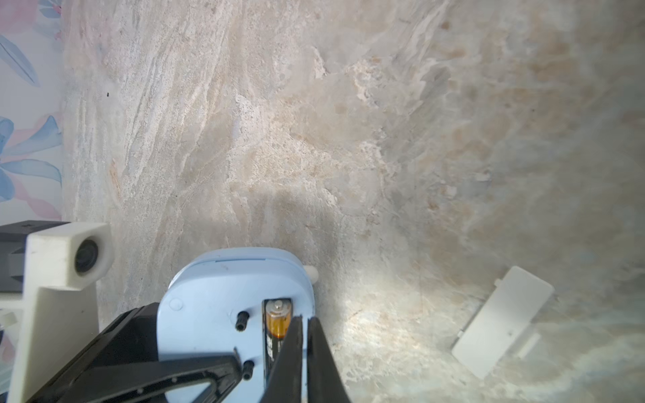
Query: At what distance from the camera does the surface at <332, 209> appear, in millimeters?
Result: 165 millimeters
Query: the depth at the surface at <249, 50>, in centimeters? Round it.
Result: 20 centimeters
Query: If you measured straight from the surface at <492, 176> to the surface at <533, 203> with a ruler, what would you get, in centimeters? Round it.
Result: 2 centimeters
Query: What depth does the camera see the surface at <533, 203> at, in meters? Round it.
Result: 0.12 meters
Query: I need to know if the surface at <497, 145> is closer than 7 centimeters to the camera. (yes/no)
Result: no
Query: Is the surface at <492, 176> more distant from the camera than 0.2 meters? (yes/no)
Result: no
